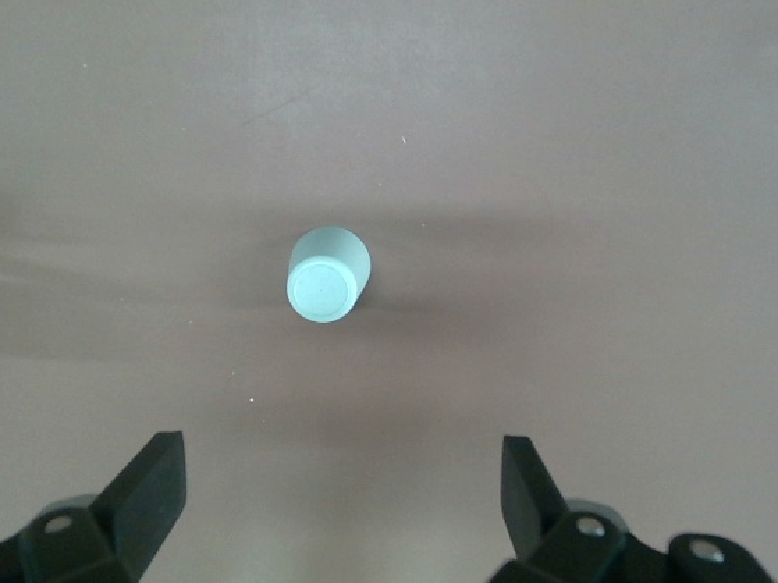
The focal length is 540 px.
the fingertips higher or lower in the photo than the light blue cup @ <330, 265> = lower
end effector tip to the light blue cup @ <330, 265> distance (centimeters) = 27.2
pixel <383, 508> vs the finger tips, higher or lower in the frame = lower
